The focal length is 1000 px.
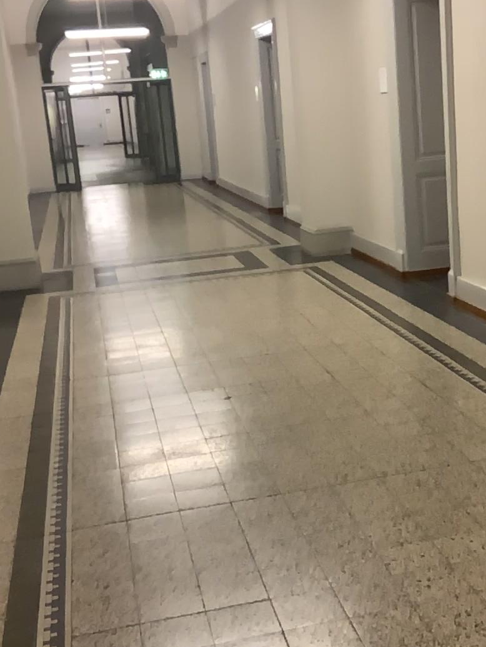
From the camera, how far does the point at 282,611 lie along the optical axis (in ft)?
9.95

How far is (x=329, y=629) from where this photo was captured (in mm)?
2902

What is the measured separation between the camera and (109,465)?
4.38 metres

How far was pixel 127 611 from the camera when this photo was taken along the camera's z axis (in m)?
3.13

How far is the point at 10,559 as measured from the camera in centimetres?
357

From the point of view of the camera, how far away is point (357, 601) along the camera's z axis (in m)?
3.04

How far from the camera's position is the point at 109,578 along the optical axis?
132 inches

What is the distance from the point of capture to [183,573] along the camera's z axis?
3.34 meters
